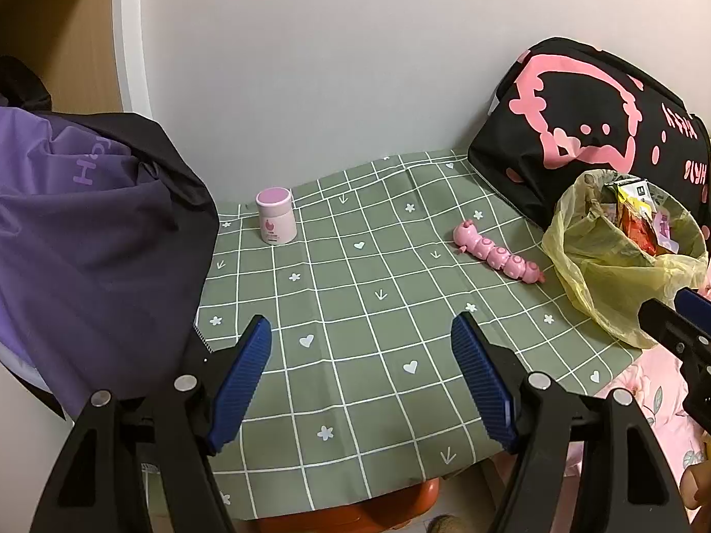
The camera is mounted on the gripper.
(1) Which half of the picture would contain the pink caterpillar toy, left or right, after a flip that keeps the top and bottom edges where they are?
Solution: left
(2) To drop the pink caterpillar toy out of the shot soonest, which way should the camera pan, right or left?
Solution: left
